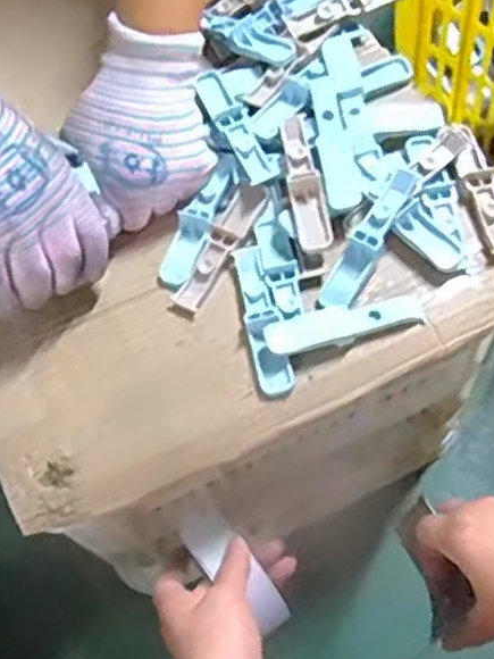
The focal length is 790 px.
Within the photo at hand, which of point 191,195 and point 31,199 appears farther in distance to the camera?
point 191,195

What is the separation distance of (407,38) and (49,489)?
0.603 meters

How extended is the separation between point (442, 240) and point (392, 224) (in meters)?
0.033

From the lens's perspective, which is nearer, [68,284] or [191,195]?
[68,284]

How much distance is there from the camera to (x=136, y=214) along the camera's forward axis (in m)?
0.532

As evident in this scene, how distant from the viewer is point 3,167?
0.430 m

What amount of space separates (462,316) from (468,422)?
31.2cm

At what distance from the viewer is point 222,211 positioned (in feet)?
1.759

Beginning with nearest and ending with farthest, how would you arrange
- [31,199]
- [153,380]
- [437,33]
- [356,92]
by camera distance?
[31,199], [153,380], [356,92], [437,33]

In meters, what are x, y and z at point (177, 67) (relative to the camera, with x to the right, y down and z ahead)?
(-0.043, -0.165, 0.511)

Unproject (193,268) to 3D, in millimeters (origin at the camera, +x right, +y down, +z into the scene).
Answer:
(-34, -39, 516)

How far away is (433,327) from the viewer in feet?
1.598

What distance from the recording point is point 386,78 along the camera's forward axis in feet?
1.810

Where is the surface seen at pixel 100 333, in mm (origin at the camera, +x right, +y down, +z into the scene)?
(-92, 3, 508)

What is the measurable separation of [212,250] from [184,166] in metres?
0.055

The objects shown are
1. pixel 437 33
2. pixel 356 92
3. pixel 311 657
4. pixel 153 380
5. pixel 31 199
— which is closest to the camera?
pixel 31 199

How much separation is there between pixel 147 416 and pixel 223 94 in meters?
0.233

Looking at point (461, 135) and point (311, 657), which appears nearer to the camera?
point (461, 135)

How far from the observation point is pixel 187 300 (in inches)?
20.08

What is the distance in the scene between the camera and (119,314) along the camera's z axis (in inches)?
20.21

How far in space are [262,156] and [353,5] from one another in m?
0.145

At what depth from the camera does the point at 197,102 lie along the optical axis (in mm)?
543

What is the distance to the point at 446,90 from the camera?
0.865m
